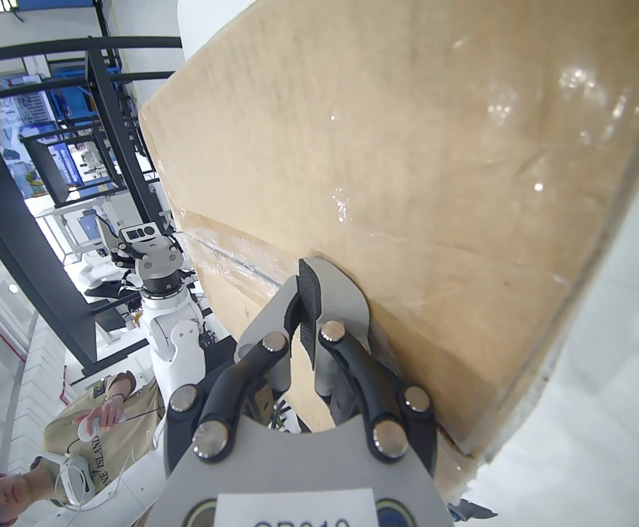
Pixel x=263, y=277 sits 17 cm from the camera.
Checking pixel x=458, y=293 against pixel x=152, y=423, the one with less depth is pixel x=458, y=293.
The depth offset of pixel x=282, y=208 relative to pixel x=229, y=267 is -9 cm.
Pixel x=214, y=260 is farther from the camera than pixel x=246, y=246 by 7 cm.
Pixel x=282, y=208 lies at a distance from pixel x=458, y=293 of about 9 cm.
